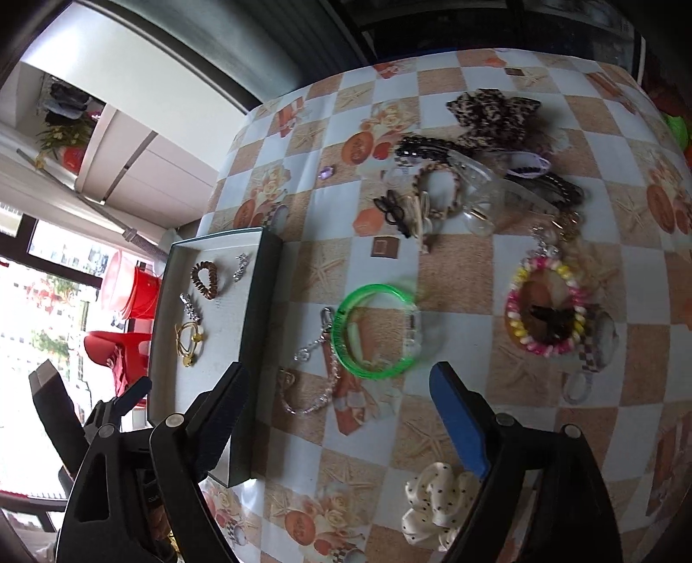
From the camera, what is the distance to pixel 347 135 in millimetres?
288

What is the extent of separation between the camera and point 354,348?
0.741 feet

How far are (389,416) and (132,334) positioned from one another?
65.37 inches

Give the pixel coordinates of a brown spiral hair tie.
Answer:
(204, 279)

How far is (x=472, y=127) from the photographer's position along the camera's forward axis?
0.19 meters

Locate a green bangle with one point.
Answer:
(373, 330)

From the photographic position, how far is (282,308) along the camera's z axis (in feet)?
0.90

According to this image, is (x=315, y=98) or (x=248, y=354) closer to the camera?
(x=248, y=354)

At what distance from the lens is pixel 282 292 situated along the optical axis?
0.28 m

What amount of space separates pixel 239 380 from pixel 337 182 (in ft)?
0.79

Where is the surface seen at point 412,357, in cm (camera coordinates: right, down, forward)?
(5.7, 4.8, 19.7)

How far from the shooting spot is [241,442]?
9.39 inches

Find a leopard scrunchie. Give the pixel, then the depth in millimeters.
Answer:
(491, 113), 167 millimeters

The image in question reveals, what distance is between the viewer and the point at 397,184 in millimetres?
240

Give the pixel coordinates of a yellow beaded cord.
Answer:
[190,339]

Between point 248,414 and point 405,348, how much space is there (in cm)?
17.8

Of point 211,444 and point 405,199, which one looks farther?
point 405,199

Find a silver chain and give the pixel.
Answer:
[311,380]

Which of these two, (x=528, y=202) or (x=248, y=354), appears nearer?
(x=528, y=202)

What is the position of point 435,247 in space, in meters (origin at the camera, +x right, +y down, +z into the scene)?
(0.081, -0.040, 0.210)

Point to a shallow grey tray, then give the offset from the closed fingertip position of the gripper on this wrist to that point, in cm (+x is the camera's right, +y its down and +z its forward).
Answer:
[254,346], offset (-8.8, 1.6, 13.1)

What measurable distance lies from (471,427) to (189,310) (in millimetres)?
364

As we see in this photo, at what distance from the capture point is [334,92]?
0.33 metres
